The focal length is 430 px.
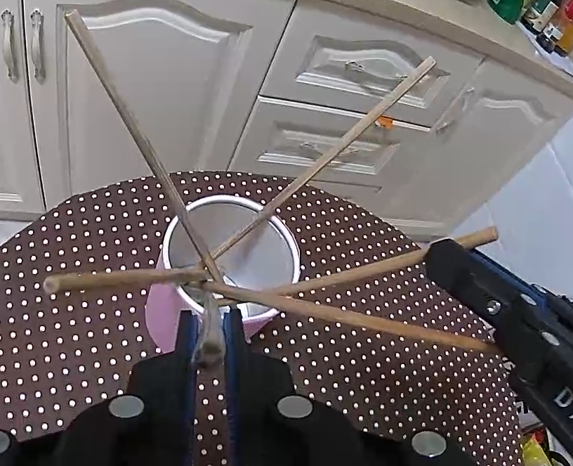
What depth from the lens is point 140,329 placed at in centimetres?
30.3

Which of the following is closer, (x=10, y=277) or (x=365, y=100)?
(x=10, y=277)

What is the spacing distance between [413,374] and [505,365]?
134 millimetres

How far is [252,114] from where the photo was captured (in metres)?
0.777

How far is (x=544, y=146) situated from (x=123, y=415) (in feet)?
4.042

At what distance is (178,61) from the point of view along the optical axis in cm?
63.6

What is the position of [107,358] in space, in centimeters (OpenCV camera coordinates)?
(-12.5, 9.2, 28.1)

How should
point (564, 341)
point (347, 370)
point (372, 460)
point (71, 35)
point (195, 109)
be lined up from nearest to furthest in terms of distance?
point (372, 460) < point (564, 341) < point (347, 370) < point (71, 35) < point (195, 109)

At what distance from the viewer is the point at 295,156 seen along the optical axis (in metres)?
0.908

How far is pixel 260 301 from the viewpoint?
0.734ft

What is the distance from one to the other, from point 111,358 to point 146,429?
234mm

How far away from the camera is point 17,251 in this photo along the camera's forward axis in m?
0.293

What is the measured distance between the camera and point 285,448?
7.8cm

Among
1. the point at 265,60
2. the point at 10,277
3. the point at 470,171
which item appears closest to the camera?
the point at 10,277

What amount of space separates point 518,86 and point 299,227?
70.8 centimetres

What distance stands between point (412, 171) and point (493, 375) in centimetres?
69.8

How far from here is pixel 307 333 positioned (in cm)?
35.3

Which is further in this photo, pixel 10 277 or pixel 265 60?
pixel 265 60

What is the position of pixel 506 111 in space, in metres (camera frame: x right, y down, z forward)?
(0.514, -0.265, 0.874)

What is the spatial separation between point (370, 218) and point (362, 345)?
0.138 meters

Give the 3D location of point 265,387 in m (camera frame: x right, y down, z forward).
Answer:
(-0.004, 0.034, 0.092)

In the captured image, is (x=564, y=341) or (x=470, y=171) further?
(x=470, y=171)

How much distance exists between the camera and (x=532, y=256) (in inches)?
41.77
